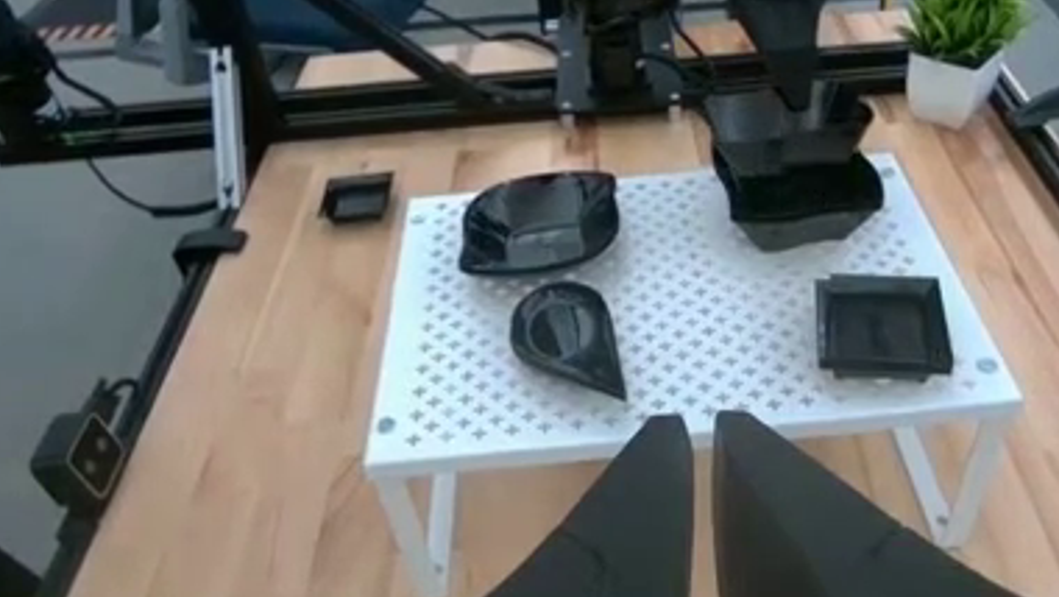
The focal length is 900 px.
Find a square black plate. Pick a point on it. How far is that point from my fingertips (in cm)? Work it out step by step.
Where the fingertips would meet: at (708, 449), depth ≈ 10.9 cm
Square black plate: at (882, 316), depth ≈ 45.7 cm
Forward = object depth − fingertip depth = 45.7 − 10.9 = 34.8 cm
Right of the fingertips ≈ 12.2 cm
Down from the fingertips ≈ -0.8 cm
Total distance = √(forward² + right² + down²) = √(34.8² + 12.2² + (-0.8)²) = 36.9 cm
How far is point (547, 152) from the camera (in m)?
0.864
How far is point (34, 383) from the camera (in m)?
1.819
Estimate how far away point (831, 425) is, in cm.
43.3
